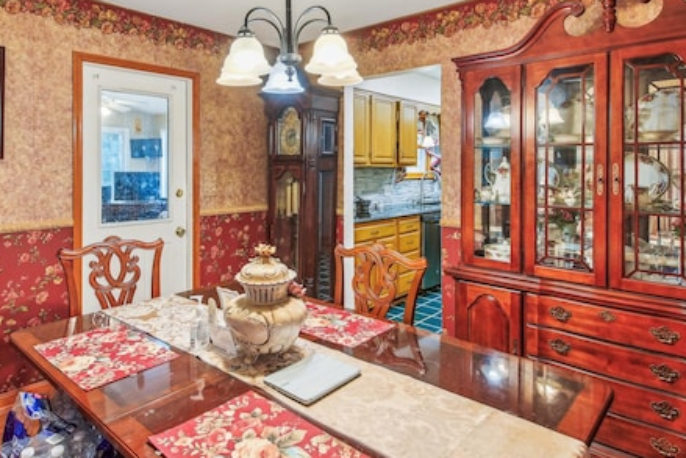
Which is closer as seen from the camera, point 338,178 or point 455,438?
point 455,438

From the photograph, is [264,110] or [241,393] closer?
[241,393]

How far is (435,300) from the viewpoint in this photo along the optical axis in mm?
4903

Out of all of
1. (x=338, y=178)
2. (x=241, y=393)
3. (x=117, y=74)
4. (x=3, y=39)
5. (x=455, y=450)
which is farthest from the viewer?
(x=338, y=178)

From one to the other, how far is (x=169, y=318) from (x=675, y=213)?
218 centimetres

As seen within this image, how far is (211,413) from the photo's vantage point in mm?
1197

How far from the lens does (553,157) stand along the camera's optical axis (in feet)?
8.05

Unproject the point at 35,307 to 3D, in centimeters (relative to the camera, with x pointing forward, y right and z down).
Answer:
(264, -181, 46)

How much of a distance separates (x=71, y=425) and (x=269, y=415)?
0.78 meters

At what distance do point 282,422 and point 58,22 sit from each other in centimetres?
270

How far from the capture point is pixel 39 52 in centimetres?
252

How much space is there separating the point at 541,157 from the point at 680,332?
3.03 ft

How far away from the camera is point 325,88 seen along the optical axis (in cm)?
360

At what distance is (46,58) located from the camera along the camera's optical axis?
8.37 ft

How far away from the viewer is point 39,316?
2668 millimetres

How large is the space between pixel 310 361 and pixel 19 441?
893 mm

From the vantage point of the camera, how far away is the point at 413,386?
1.37 meters

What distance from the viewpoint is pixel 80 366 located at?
1.43m

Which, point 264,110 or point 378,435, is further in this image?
point 264,110

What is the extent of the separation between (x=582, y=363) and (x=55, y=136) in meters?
3.04

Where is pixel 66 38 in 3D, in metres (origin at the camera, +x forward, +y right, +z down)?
(2.63, -1.68, -1.15)

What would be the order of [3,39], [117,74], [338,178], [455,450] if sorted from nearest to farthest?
[455,450] < [3,39] < [117,74] < [338,178]

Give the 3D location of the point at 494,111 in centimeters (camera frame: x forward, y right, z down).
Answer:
(263, 80, -64)
